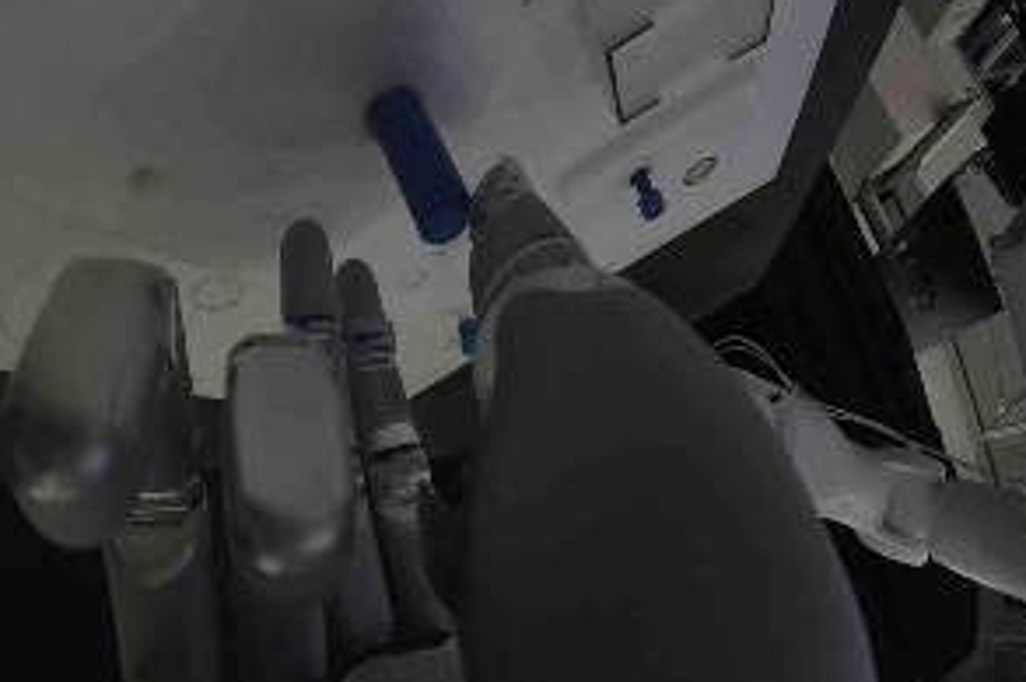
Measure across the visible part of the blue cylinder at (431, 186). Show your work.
Actual size ≈ 3.9 cm
Opposite edges: (386, 96), (456, 237)
Size in the image = √((456 − 386)² + (237 − 96)²) = 157 px
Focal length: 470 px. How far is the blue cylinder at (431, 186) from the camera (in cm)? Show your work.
Distance = focal length × actual size ÷ size in the image = 470 × 3.9 ÷ 157 = 11.7 cm
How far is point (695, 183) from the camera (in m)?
0.261
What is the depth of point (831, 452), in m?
0.459
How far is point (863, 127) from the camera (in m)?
1.001
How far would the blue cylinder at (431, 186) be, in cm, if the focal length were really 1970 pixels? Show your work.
Distance = focal length × actual size ÷ size in the image = 1970 × 3.9 ÷ 157 = 48.9 cm
